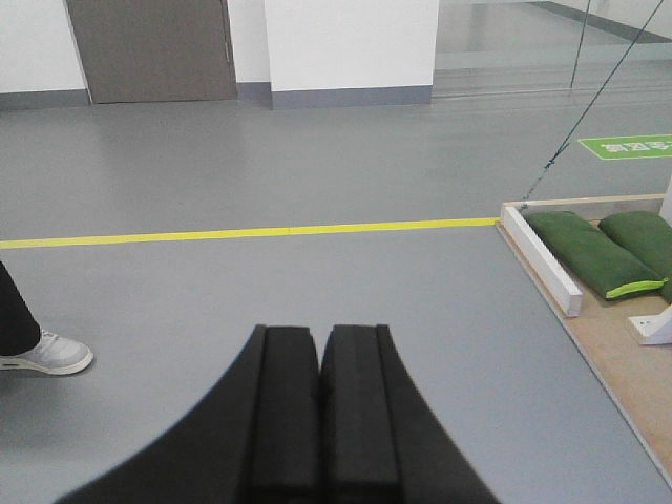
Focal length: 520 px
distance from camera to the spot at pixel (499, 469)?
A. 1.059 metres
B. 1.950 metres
A

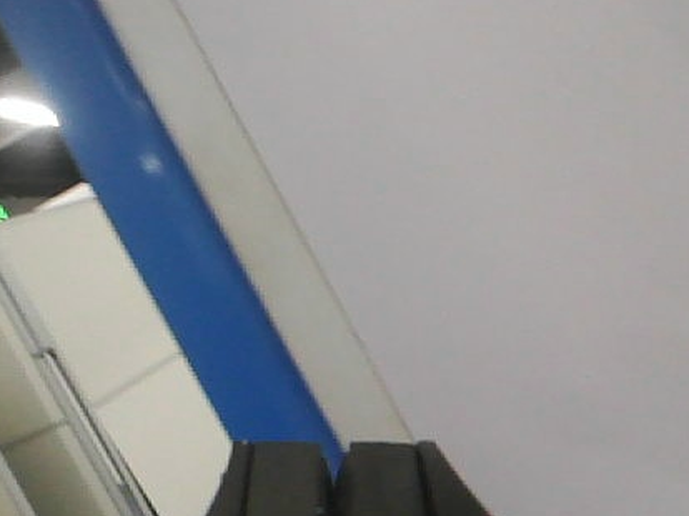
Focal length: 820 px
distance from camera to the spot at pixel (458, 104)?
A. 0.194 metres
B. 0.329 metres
B

